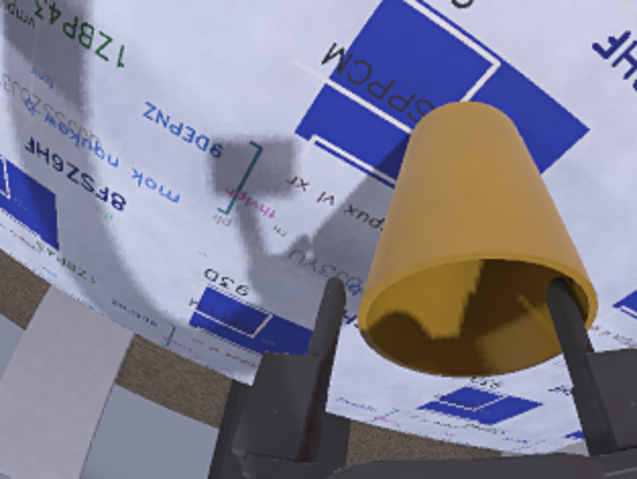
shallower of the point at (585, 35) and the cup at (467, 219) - The cup at (467, 219).
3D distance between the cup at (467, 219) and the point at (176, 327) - 37cm.
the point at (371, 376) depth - 41cm.
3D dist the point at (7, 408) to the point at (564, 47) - 280cm.
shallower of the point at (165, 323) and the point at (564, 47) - The point at (564, 47).
